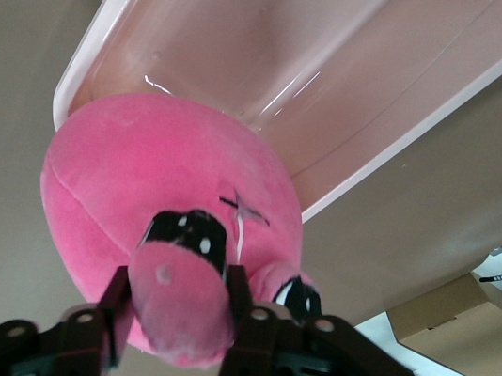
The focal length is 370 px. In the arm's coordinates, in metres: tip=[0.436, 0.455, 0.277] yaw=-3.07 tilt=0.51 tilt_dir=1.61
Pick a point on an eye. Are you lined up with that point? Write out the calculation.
Eye: at (180, 297)
Going straight down, the gripper lands at: (196, 57)
Offset right in the image ≈ 0.003 m
Offset up in the image ≈ 0.025 m (measured parallel to the ground, though from here the point appears below the landing spot)
Image right, in the arm's axes = (cos(yaw), sin(yaw)) = (cos(-3.07), sin(-3.07)) = (-0.997, -0.072)
Image up, in the arm's axes = (-sin(yaw), cos(yaw)) = (0.072, -0.997)
Move = offset right * image right + offset up * image up = 0.003 * (-0.997, -0.072) + 0.025 * (0.072, -0.997) = (-0.001, -0.025) m
Goal = tip + move = (0.436, 0.455) + (-0.001, -0.025) = (0.435, 0.430) m
Length of the move = sqrt((-0.001)^2 + (-0.025)^2) = 0.025 m
Lined up (within 0.02 m)? 0.025 >= 0.02, so no
